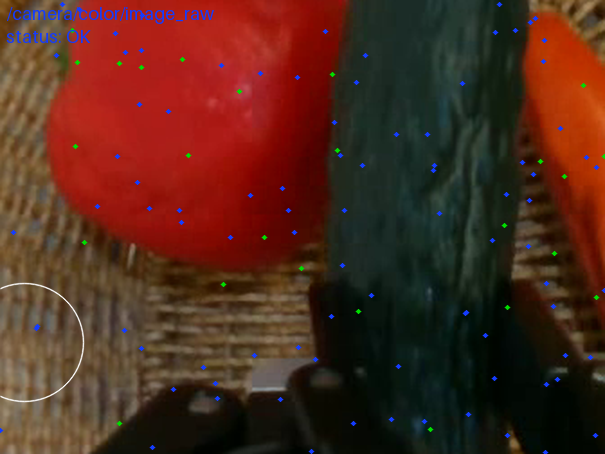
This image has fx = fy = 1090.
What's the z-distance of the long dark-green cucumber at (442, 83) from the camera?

around 164 mm

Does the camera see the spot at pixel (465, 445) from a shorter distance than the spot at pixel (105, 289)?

yes

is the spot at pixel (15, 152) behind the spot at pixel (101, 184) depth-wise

yes

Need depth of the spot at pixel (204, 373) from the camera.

around 284 mm

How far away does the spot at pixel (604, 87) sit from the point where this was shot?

around 243 mm

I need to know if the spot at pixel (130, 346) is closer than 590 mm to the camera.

yes

